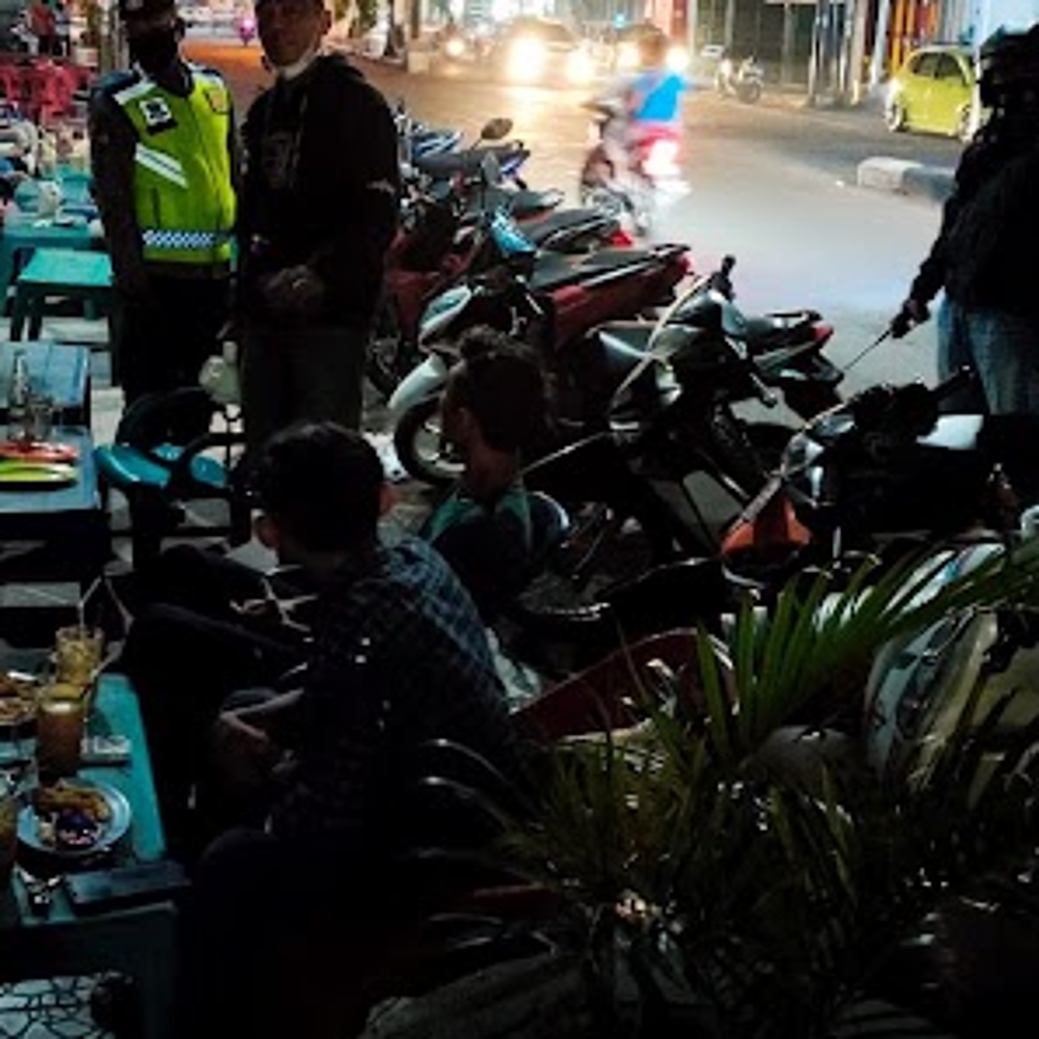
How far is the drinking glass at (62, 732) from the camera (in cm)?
301.8
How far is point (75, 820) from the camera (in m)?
2.84
